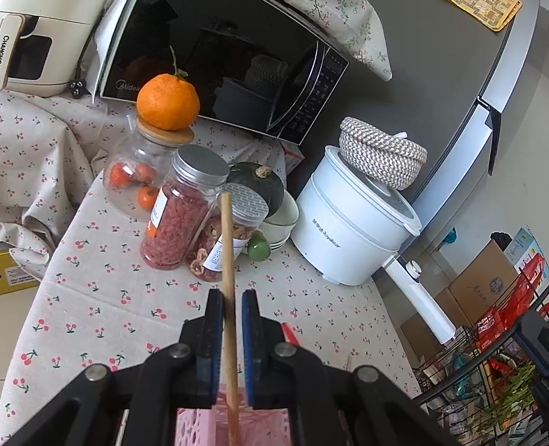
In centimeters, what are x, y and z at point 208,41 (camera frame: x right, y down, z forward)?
(-9.1, -28.4, 34.1)

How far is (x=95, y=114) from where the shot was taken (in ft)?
1.10

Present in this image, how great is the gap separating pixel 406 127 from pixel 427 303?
0.43 m

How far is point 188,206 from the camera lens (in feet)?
0.85

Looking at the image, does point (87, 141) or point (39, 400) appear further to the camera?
point (87, 141)

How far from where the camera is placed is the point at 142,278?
0.28 meters

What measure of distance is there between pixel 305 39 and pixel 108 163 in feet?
1.34

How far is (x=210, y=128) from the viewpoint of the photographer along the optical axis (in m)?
0.51

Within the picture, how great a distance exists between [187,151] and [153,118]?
0.09 meters

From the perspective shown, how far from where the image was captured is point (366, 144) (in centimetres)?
42.8

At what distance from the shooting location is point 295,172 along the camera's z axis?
2.700 feet

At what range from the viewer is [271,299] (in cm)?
37.2

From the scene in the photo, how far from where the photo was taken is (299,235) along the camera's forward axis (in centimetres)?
47.9

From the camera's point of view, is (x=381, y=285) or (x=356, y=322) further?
(x=381, y=285)

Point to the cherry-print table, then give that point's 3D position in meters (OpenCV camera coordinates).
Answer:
(105, 305), at (-0.169, 0.085, 0.225)

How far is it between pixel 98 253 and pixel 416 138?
695mm

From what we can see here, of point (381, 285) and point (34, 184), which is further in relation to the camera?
point (381, 285)

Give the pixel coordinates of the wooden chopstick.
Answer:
[229, 288]

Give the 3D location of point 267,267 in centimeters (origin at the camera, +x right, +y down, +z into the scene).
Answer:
(-1.0, 7.0, 42.3)
